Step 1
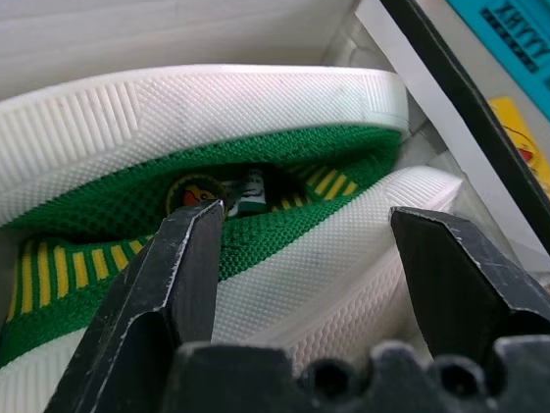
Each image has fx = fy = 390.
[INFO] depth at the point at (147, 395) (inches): 2.4
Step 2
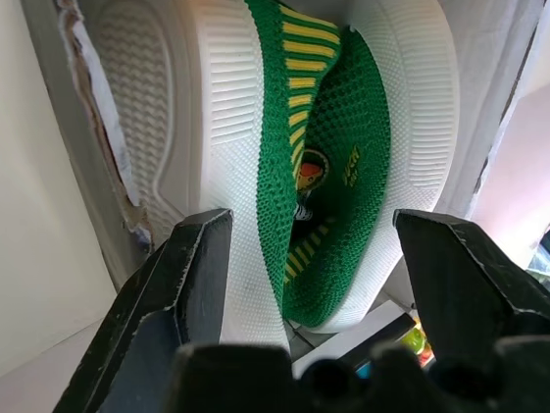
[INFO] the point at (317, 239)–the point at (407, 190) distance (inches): 1.8
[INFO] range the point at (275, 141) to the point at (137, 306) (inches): 2.4
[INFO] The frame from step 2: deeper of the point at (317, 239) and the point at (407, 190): point at (317, 239)
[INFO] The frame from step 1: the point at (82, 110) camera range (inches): 3.9
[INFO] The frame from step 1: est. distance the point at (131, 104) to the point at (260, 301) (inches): 2.4
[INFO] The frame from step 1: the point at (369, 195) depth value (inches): 4.8
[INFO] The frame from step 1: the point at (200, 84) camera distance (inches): 4.3
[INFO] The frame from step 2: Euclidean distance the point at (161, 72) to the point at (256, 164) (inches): 1.3
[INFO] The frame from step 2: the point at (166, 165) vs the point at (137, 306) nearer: point at (137, 306)
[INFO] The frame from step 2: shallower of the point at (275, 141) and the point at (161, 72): point at (161, 72)
